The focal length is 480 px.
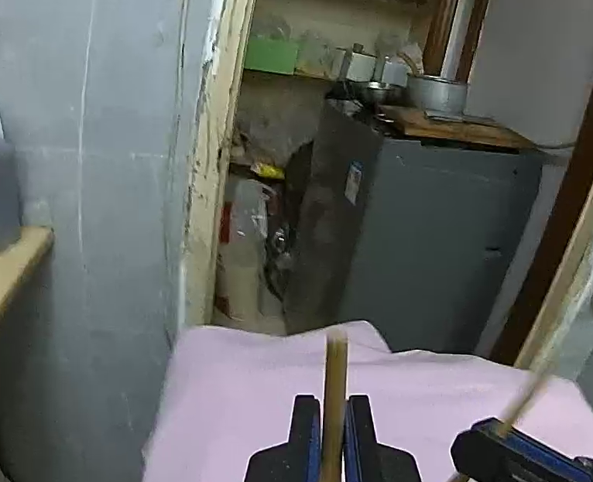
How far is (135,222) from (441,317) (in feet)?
2.992

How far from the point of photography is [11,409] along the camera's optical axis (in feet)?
2.526

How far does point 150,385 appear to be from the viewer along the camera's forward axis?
0.797 meters

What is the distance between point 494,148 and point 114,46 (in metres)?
0.905

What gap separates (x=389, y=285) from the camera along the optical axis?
3.901 feet

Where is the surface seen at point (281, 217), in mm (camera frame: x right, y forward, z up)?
(-55, 1742, 85)

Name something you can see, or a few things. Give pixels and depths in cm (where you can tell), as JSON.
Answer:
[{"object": "doorway", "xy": [438, 59], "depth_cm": 176.0}, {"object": "grey cabinet", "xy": [430, 237], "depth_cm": 115.1}, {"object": "wooden chopstick", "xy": [335, 392]}]

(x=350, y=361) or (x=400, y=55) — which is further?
(x=400, y=55)

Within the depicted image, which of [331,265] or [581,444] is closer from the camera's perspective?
[581,444]

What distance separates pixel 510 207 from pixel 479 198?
0.109 metres

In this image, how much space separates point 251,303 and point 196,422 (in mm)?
1403

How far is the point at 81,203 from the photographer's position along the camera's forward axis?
25.11 inches

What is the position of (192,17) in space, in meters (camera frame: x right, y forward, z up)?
(-0.136, 0.556, 0.289)

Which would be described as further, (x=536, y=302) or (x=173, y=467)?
(x=536, y=302)

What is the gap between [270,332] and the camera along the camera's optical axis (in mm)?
1741

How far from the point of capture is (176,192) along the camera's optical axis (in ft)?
2.162

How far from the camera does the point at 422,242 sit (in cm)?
115.3

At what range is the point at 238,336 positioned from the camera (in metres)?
0.503
